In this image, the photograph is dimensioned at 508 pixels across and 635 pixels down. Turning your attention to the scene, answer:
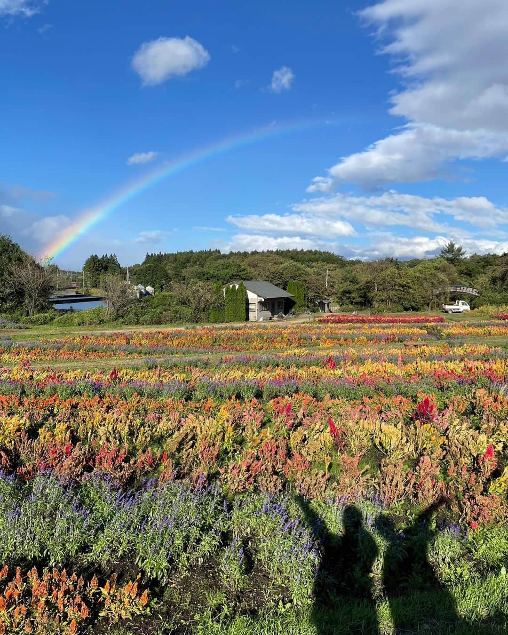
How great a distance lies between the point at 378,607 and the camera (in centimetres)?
306

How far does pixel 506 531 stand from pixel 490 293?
50.8 meters

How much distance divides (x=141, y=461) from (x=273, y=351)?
41.6 ft

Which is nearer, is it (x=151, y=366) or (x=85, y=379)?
(x=85, y=379)

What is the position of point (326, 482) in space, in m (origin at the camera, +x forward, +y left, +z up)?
(4.80, -0.87, -1.98)

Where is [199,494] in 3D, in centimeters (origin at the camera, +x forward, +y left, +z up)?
(414, 56, -183)

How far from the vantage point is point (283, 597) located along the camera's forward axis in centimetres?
321

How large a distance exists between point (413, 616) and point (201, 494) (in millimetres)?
2197

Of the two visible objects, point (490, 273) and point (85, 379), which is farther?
point (490, 273)

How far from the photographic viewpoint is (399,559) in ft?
11.9

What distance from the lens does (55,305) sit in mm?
52844

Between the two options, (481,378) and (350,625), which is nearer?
(350,625)

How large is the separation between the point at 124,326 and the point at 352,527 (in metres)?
31.7

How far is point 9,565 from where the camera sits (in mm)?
3262

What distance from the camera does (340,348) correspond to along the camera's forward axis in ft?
59.7

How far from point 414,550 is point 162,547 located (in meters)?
2.33

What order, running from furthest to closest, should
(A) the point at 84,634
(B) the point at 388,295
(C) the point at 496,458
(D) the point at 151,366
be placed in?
1. (B) the point at 388,295
2. (D) the point at 151,366
3. (C) the point at 496,458
4. (A) the point at 84,634

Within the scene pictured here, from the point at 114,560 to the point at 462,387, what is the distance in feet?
25.3

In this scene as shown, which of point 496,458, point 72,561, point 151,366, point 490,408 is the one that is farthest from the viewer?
point 151,366

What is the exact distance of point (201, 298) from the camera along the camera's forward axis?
38312 millimetres

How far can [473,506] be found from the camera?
4219mm

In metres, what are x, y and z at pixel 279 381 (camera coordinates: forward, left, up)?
(9.19, -0.59, -1.47)

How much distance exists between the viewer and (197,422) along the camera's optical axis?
6102 millimetres
